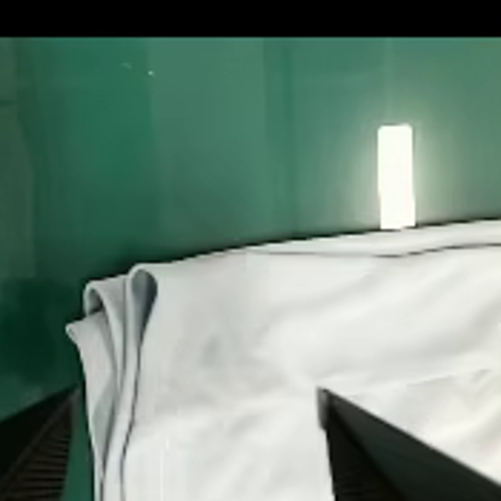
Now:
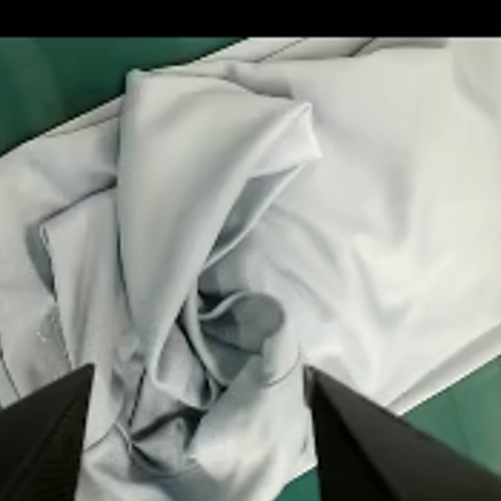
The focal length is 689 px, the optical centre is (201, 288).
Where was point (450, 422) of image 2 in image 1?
out of view
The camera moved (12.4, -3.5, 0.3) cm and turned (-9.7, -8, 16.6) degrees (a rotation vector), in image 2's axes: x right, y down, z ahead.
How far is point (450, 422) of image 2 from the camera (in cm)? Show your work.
Same point in image 1: out of view, so can't triangulate
Depth by eye ≈ 35.9 cm
